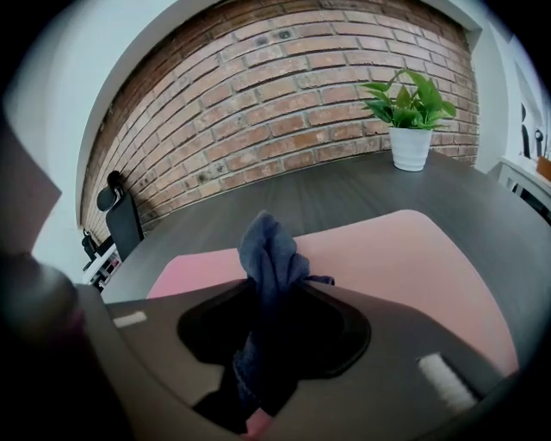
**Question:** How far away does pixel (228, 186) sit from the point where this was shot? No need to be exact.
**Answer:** 19in

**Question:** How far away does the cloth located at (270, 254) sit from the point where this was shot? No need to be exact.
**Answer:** 4in

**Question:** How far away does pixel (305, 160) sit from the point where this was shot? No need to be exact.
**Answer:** 16in

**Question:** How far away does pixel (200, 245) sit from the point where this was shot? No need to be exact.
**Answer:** 9in

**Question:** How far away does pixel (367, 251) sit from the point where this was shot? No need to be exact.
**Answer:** 5in

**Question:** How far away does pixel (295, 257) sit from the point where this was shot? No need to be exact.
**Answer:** 4in

